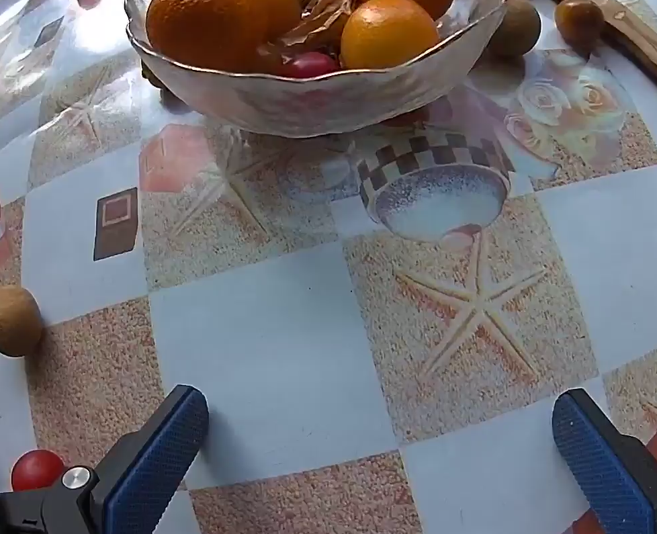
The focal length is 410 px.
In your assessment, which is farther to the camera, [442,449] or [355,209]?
[355,209]

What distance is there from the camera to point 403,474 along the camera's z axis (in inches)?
4.07

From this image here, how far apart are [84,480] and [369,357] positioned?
8.1 centimetres

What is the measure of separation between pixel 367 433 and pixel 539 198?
0.091 m

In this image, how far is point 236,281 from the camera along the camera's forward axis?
125 mm

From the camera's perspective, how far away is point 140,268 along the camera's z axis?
0.131 metres

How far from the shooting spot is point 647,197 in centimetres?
11.6

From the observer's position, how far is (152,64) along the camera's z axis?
0.313ft

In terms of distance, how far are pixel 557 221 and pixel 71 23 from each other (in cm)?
27.9

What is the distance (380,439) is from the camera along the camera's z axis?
107mm

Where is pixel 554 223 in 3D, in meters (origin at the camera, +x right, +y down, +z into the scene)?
(0.072, -0.014, 0.119)

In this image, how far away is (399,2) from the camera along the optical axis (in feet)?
0.354

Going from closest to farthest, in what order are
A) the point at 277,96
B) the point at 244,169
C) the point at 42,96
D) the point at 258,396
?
the point at 277,96, the point at 258,396, the point at 244,169, the point at 42,96

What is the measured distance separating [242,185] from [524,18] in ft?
0.397

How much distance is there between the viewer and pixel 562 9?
0.425 feet

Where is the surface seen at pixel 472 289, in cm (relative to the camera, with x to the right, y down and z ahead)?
(4.2, 0.7, 11.6)

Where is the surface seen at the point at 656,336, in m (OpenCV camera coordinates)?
(0.106, 0.023, 0.103)

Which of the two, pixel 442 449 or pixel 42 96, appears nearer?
pixel 442 449

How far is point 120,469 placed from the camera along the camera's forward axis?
2.85 inches

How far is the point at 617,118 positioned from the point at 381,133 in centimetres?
9.6

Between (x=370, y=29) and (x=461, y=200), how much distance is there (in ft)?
0.198

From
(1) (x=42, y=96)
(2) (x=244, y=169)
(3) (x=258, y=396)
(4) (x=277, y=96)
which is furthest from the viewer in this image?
(1) (x=42, y=96)

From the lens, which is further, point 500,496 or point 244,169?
point 244,169
